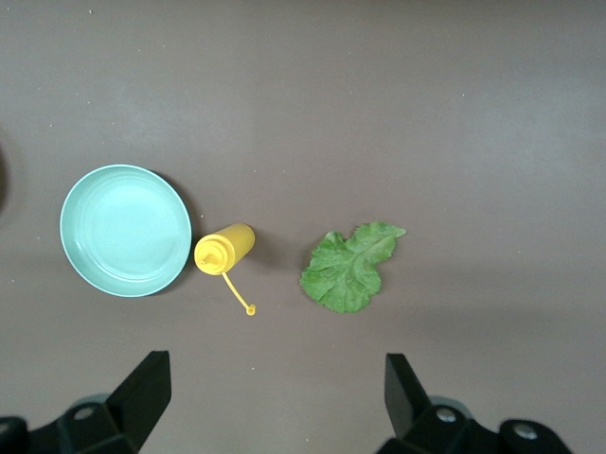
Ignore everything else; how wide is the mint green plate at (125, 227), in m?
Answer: Around 0.195 m across.
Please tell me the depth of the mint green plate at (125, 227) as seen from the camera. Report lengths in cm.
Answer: Maybe 55.7 cm.
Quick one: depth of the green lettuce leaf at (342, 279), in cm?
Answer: Looks like 54.9 cm.
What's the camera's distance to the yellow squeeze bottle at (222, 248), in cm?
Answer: It's 40.8 cm away.
